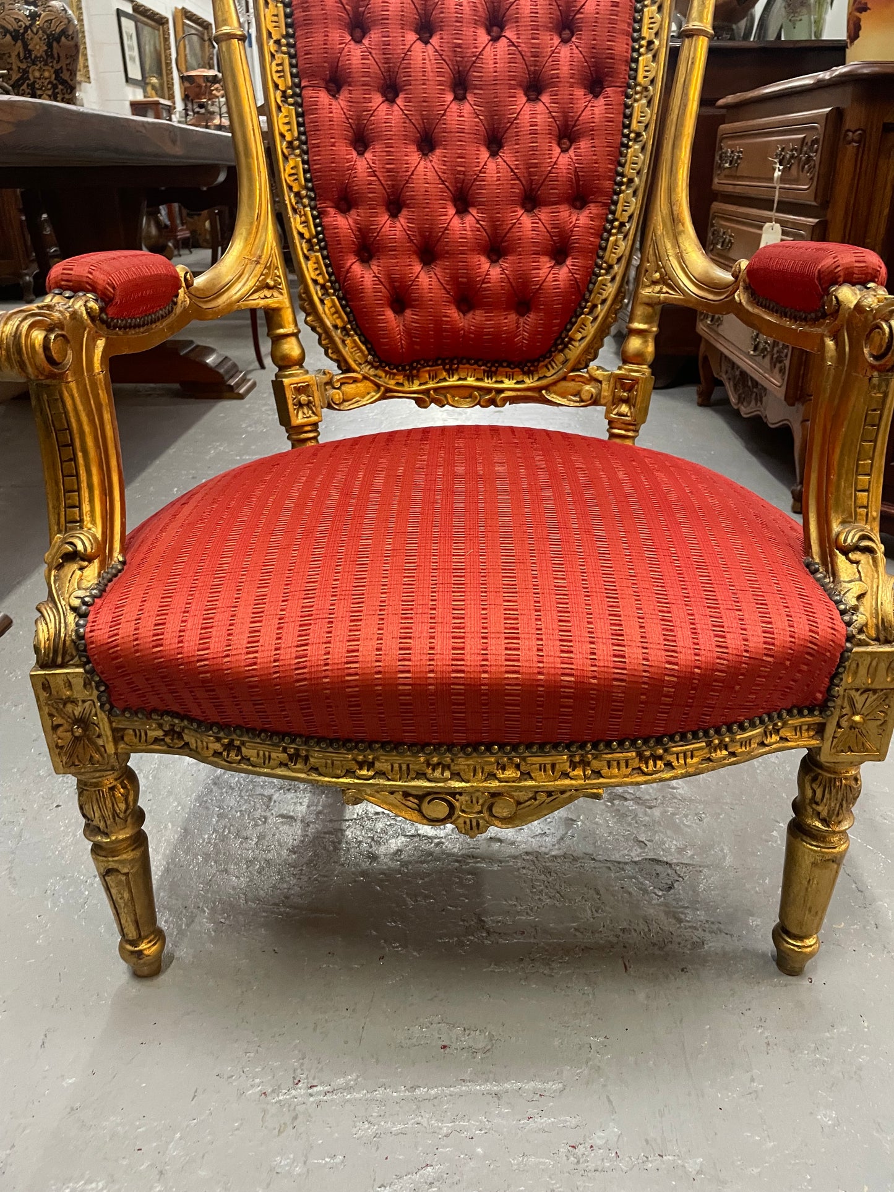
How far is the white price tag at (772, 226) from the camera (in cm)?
139.9
